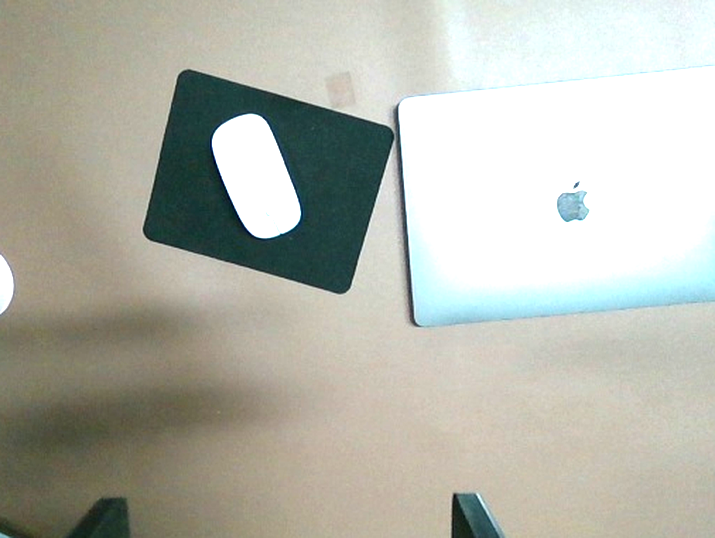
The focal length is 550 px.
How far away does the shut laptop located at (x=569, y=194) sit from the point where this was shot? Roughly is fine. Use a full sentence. From the lens, the shut laptop located at (x=569, y=194) is about 52 centimeters away.
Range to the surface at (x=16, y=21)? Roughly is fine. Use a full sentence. The surface at (x=16, y=21) appears at a camera distance of 49 centimeters.
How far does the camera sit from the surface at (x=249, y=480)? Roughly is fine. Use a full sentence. The surface at (x=249, y=480) sits 55 centimeters from the camera.
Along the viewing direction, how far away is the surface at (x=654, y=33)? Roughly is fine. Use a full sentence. The estimated depth of the surface at (x=654, y=33) from the camera is 51 centimeters.
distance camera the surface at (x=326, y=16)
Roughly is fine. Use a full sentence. The z-distance from the camera to the surface at (x=326, y=16) is 50 centimeters.
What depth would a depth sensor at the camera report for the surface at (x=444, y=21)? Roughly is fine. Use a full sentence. As far as I can tell, the surface at (x=444, y=21) is 50 centimeters from the camera.
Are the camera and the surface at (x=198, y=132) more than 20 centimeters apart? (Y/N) Y.
